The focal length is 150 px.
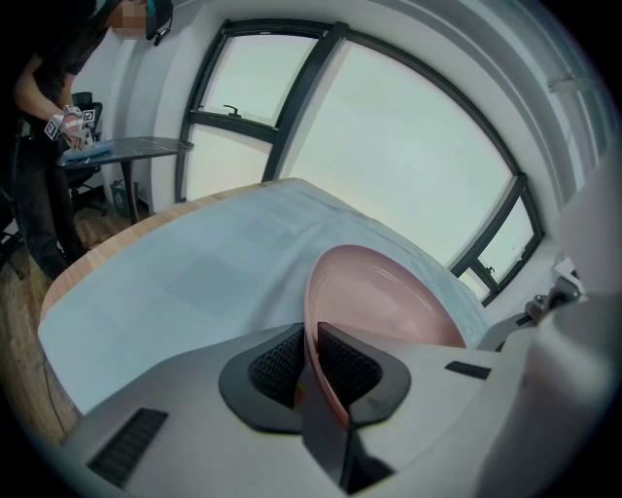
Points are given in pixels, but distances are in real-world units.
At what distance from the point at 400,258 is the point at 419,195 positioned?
72.9 cm

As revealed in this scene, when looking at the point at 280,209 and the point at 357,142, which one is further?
the point at 357,142

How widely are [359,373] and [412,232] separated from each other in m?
1.132

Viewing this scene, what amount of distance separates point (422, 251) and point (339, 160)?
0.702m

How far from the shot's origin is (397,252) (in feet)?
1.304

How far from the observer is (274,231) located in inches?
8.13

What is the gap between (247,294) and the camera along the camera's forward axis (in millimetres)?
117

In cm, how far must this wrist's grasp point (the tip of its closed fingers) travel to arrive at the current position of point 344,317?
4.2

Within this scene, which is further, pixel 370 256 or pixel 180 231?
pixel 370 256

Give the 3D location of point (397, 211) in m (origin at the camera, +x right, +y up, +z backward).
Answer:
(0.581, 0.253, -0.885)

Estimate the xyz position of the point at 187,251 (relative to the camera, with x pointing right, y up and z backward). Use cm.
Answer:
(-11.9, -0.2, -11.8)

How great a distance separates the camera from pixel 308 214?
12.42 inches

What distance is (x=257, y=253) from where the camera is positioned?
6.27 inches

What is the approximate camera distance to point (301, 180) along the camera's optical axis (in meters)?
0.613

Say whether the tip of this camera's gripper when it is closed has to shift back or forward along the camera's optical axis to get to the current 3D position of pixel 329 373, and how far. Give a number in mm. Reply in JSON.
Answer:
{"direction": "back", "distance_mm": 28}

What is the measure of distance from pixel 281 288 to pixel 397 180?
0.989 meters

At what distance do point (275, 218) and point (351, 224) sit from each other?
0.785ft

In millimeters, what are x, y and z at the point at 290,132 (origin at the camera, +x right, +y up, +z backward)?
(-117, 681, -722)

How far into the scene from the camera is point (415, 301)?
0.186 m

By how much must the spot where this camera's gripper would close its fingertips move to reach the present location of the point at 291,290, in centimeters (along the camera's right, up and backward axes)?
(-2.7, 1.2, -3.4)

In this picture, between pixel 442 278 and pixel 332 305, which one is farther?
pixel 442 278

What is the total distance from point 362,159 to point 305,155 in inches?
13.95

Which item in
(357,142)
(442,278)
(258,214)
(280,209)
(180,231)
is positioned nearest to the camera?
(180,231)

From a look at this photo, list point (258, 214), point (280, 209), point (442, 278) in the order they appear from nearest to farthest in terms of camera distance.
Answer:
point (258, 214)
point (280, 209)
point (442, 278)

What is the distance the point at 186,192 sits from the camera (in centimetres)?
114.1

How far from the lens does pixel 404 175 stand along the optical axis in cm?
76.5

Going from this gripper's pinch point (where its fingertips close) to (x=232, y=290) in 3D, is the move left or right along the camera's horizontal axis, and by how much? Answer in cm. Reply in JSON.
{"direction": "left", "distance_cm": 7.3}
